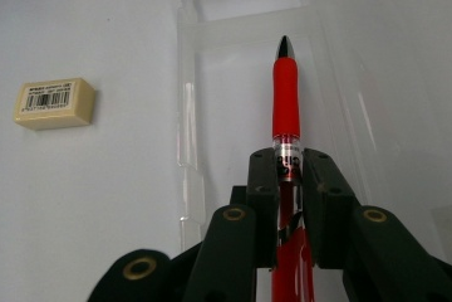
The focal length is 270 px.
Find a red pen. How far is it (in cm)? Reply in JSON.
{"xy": [293, 272], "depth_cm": 8.3}
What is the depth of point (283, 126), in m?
0.10
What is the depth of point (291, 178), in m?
0.09
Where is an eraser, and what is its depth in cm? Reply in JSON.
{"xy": [54, 103], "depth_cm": 13.6}
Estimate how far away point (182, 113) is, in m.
0.14
